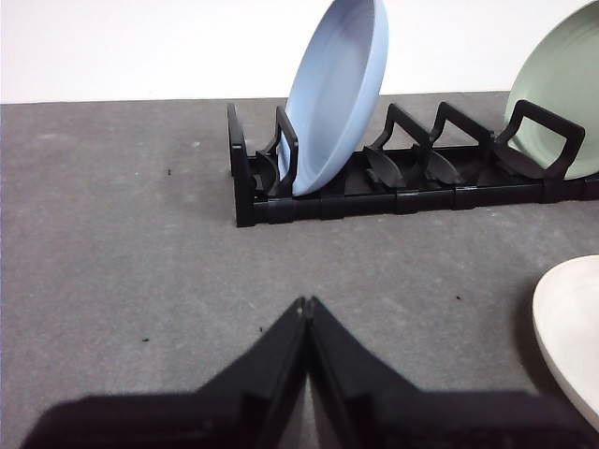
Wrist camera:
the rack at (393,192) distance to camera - 41.3 cm
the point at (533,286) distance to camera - 32.8 cm
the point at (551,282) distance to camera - 29.3 cm
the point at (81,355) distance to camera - 25.7 cm
